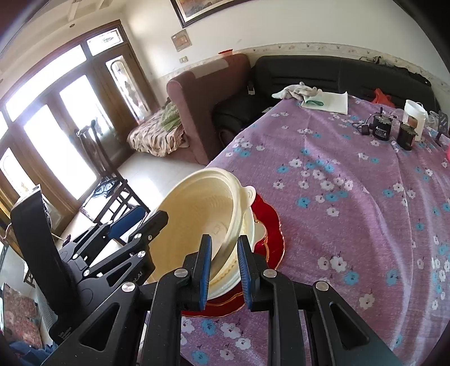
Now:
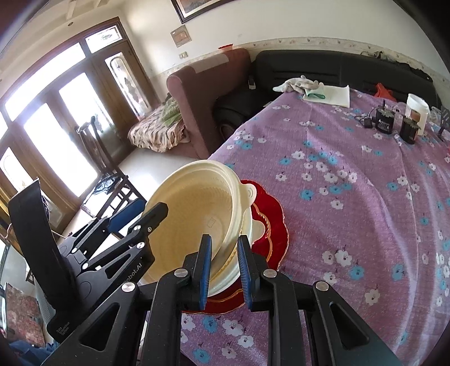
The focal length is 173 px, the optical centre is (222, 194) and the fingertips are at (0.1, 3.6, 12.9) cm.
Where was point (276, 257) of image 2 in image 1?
[273, 263]
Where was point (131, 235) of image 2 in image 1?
[131, 243]
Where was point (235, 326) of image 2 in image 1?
[233, 329]
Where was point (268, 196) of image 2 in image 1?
[265, 204]
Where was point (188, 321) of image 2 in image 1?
[187, 324]
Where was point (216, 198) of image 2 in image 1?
[218, 206]
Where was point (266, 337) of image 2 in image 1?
[264, 339]
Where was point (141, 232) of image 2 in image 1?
[141, 240]
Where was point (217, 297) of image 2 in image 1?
[216, 301]
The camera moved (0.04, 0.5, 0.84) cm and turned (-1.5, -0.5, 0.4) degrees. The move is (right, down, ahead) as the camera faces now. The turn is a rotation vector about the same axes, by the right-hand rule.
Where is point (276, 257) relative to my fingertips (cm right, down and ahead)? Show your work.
In image 1: (273, 263)
Lens distortion: small
With the camera's turn undone = (273, 263) rotated by (1.5, 0.5, -0.4) degrees = (275, 258)
Shift in x = 275 − 276 = -1 px, too small to triangulate
Estimated depth ≈ 18.0 cm
Right of the camera ≈ 6.2 cm
Down from the camera ≈ 7.1 cm
Offset = (right, down, depth) − fingertips = (6.2, 7.1, 18.0) − (0.1, 3.6, 12.9) = (6.1, 3.5, 5.1) cm
Between the fingers? no
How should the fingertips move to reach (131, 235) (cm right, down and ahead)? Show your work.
In image 1: (131, 243)
Lens distortion: too large to triangulate
Estimated depth ≈ 13.2 cm
Right of the camera ≈ -7.9 cm
Down from the camera ≈ 3.5 cm
Offset = (right, down, depth) − fingertips = (-7.9, 3.5, 13.2) − (0.1, 3.6, 12.9) = (-8.0, -0.1, 0.3) cm
Between the fingers? no
